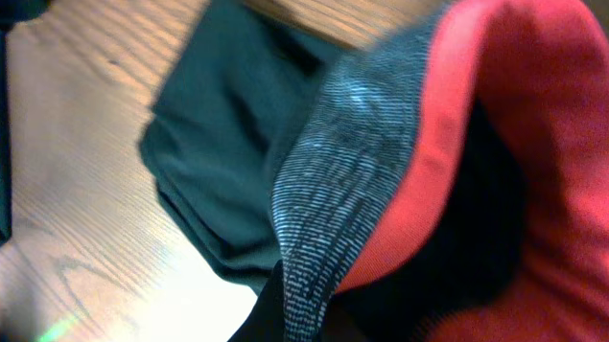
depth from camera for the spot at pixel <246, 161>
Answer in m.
0.228
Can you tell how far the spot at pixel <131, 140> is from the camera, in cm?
26.7
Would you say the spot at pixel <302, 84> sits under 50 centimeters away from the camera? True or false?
True
